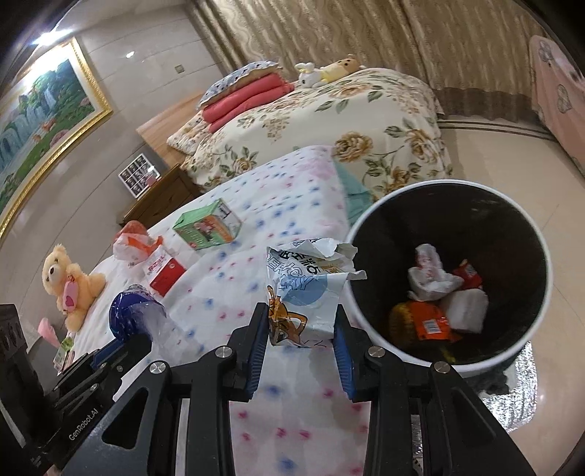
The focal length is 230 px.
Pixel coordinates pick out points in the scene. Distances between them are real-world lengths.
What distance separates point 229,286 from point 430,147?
28.80 inches

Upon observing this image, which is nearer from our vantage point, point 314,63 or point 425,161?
point 425,161

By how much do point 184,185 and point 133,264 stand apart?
4.098ft

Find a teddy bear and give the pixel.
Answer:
(71, 285)

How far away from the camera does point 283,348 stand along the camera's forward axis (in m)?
0.14

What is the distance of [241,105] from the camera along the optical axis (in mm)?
1133

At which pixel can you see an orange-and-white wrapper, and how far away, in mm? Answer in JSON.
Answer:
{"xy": [135, 243], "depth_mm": 267}

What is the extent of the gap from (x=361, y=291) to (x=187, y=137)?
171.5 cm

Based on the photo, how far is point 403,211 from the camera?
23.7cm

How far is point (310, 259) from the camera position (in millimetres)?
121

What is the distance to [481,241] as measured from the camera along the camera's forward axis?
210 mm

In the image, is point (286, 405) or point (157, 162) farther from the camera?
point (157, 162)

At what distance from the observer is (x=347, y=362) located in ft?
0.26

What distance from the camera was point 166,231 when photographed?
41.9 centimetres

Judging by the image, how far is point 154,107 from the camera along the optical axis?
1.32 meters

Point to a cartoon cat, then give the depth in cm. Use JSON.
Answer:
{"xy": [283, 317], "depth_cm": 10.2}

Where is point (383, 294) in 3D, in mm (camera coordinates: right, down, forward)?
(102, 51, 250)

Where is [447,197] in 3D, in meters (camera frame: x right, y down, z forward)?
(0.172, -0.061, 0.211)

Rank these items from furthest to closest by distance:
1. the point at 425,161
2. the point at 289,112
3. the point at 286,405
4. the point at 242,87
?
the point at 242,87 > the point at 289,112 > the point at 425,161 > the point at 286,405

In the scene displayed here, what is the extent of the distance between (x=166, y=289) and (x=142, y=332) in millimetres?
120
